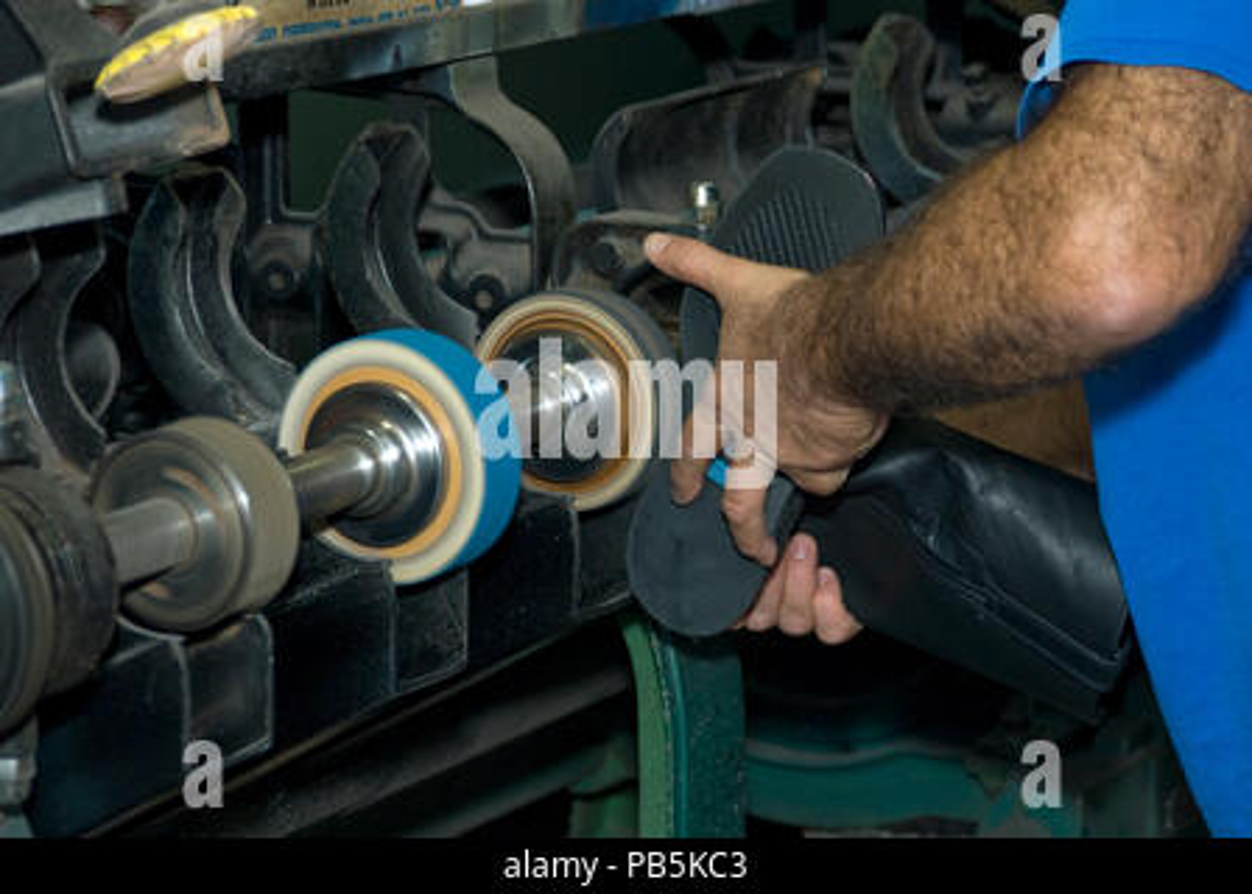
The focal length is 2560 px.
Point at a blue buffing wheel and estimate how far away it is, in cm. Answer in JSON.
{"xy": [442, 434], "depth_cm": 143.6}
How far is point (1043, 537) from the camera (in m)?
1.57
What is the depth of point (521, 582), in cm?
152.7
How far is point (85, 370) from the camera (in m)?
1.50
